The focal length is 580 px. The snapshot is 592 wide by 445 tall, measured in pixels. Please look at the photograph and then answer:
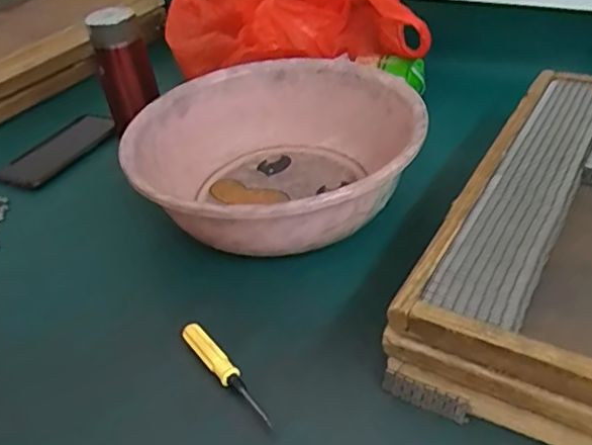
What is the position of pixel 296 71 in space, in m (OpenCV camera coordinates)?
(0.001, -0.180, 0.692)

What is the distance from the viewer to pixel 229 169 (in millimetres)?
706

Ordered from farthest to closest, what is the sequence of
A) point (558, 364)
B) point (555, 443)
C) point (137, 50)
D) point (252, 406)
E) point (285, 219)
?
point (137, 50), point (285, 219), point (252, 406), point (555, 443), point (558, 364)

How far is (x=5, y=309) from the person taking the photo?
58.3 centimetres

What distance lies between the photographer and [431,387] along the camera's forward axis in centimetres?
40.8

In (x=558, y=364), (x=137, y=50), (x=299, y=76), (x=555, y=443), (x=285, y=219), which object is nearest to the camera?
(x=558, y=364)

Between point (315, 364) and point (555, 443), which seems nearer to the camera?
point (555, 443)

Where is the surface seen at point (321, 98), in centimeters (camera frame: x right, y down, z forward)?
(3.1, -14.9, 70.0)

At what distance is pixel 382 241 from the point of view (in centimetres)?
57.0

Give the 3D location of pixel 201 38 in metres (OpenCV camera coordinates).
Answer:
(-0.137, -0.267, 0.848)

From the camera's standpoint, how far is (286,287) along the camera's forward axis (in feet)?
1.75

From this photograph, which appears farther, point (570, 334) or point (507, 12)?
point (507, 12)

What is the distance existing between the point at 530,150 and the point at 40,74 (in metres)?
0.75

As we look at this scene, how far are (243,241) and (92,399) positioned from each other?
17.8 cm

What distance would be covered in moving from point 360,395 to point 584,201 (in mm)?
245

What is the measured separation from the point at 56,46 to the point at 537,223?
80.4cm

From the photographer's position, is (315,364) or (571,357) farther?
(315,364)

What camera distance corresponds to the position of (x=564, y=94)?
59.3 centimetres

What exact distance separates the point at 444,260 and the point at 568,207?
12.3cm

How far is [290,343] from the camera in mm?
475

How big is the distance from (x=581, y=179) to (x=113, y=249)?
0.46 metres

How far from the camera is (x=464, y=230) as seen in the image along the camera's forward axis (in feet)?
1.46

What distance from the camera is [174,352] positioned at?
475mm
